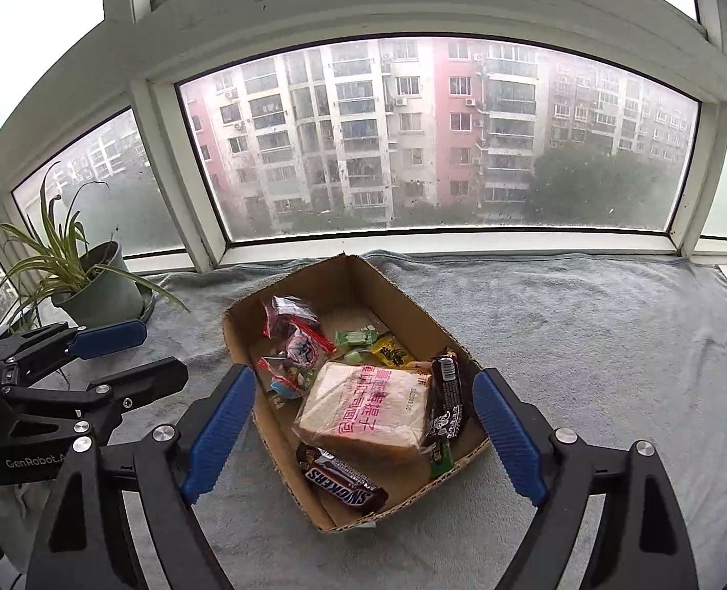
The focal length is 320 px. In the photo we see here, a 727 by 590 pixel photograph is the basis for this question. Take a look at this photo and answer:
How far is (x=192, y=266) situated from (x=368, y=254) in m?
0.30

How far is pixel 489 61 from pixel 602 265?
335 mm

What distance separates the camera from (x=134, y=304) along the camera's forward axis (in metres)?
0.40

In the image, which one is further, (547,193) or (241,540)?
(547,193)

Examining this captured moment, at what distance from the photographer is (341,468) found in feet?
0.69

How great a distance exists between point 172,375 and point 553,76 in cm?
48.2

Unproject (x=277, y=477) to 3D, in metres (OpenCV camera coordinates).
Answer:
(-0.076, 0.164, 0.240)

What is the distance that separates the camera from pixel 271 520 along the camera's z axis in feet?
0.69

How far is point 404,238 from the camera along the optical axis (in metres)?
0.45

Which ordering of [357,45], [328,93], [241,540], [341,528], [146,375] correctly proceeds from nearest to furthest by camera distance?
[146,375] → [341,528] → [241,540] → [357,45] → [328,93]

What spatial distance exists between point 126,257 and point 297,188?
1.392 feet

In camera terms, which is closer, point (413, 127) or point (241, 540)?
point (241, 540)

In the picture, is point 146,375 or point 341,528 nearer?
point 146,375

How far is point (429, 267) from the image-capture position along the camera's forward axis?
42.5cm

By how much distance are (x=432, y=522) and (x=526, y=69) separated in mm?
488

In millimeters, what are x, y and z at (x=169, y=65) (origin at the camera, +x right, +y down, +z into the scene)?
(-227, -267, 241)

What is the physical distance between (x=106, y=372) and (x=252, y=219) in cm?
33.2

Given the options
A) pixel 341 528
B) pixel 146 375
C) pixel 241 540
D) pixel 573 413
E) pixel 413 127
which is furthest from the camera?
pixel 413 127

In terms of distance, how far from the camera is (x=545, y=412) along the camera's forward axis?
251mm

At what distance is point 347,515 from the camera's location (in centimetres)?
20.8

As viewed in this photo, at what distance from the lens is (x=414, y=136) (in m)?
0.36

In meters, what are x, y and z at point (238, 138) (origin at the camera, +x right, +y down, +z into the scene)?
(-0.171, -0.213, 0.370)

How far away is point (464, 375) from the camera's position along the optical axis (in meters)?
0.25
